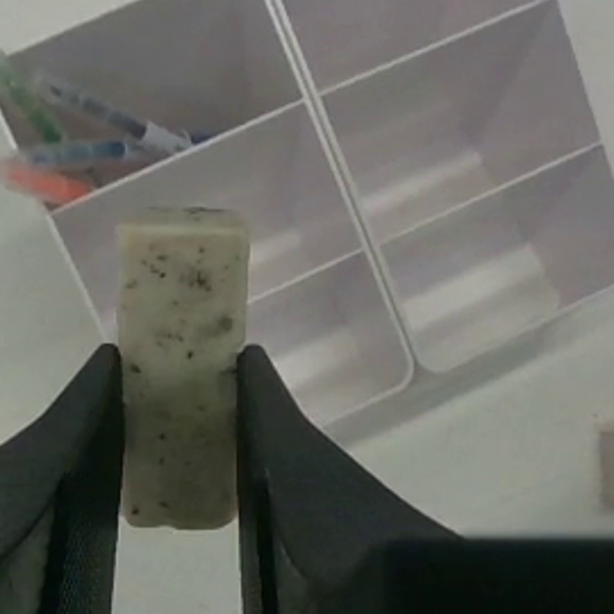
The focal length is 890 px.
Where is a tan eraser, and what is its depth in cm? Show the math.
Pixel: (187, 258)
Edge pixels: (184, 210), (184, 526)
Apparent span = 526 - 210 = 316 px
Physical span ≈ 5.1 cm
Depth = focal length · physical span / apparent span = 890 · 5.1 / 316 = 14.4 cm
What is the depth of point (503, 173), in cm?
39.1
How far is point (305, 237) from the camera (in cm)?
38.6
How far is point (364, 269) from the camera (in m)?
0.313
